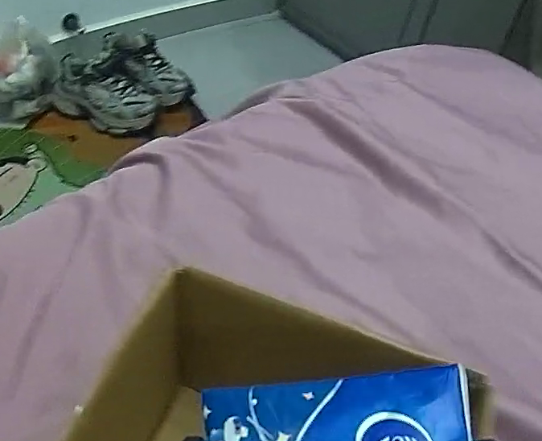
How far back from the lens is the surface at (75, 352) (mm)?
329mm
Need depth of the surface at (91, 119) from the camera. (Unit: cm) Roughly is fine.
119cm
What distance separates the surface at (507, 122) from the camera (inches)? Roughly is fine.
22in
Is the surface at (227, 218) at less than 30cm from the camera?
no
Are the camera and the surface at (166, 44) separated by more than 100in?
no
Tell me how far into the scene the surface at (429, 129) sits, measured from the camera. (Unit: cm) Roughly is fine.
53cm
